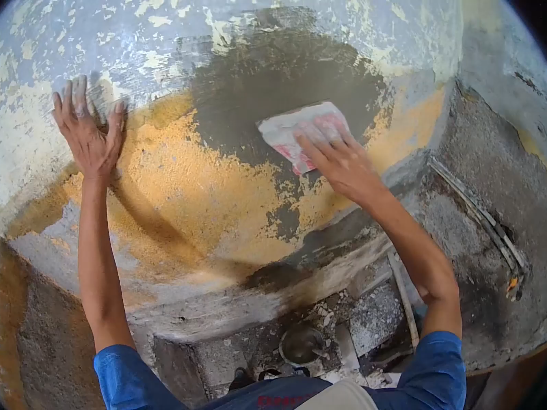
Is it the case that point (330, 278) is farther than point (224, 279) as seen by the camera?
Yes

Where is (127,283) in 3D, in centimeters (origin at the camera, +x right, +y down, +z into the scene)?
(-50.9, 27.5, 57.3)

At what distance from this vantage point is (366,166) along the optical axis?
0.320m

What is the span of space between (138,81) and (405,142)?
0.755m

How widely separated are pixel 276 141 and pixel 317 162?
0.085 metres

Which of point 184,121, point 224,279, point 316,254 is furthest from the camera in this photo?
point 316,254

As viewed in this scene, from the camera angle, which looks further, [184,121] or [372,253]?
[372,253]

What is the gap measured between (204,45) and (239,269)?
0.721 metres

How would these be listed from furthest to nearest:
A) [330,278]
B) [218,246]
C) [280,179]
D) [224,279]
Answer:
[330,278] > [224,279] > [218,246] > [280,179]

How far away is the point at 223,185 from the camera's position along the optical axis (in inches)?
18.31

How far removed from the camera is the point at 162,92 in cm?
27.5

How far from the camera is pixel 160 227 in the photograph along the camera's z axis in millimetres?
471

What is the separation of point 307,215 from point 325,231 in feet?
0.589

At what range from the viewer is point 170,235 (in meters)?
0.506

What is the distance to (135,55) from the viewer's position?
0.686ft

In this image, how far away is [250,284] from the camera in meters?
0.843

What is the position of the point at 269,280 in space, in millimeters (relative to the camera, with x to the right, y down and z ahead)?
(-13, 320, 856)

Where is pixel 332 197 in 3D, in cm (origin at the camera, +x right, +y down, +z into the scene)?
(18.6, -2.5, 64.8)

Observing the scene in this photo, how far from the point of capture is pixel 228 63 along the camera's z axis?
0.931ft

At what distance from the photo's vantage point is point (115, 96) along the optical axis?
0.237 meters

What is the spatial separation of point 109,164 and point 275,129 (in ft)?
1.005

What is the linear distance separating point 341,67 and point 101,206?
1.723 feet

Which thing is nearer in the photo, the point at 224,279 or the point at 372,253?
the point at 224,279
